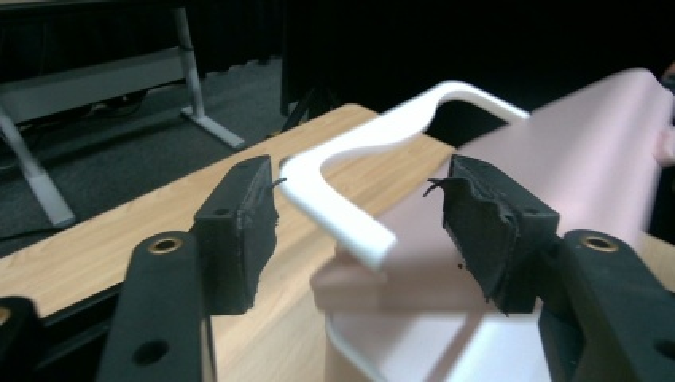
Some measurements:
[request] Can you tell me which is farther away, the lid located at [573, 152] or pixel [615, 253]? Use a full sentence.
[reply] Depth comparison of the lid located at [573, 152] and pixel [615, 253]: the farther is the lid located at [573, 152].
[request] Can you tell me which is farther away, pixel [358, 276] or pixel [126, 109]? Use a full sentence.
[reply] Depth comparison of pixel [358, 276] and pixel [126, 109]: the farther is pixel [126, 109].
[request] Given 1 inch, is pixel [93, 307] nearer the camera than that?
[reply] No
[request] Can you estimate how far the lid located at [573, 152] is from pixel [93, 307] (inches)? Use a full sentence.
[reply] The segment joining pixel [93, 307] and the lid located at [573, 152] has a length of 7.0 inches.
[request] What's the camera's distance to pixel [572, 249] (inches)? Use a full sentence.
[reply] From where the picture was taken, pixel [572, 249] is about 2.6 inches away.
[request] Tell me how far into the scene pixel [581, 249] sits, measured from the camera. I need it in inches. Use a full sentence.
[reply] The distance between the lens and pixel [581, 249] is 2.6 inches.
